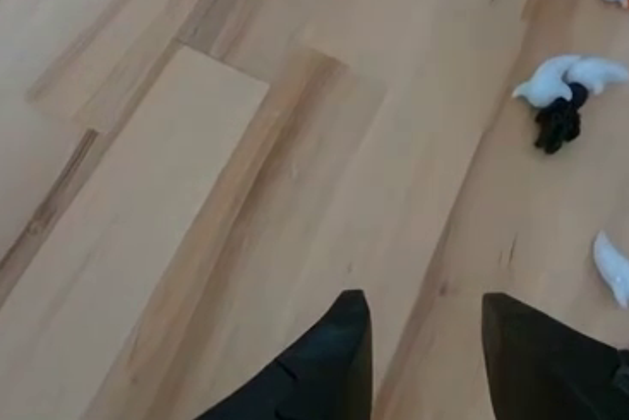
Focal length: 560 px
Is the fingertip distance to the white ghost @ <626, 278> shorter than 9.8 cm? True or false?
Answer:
False
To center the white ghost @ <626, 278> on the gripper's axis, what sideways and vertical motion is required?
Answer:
Right by 9.2 cm / down by 4.7 cm
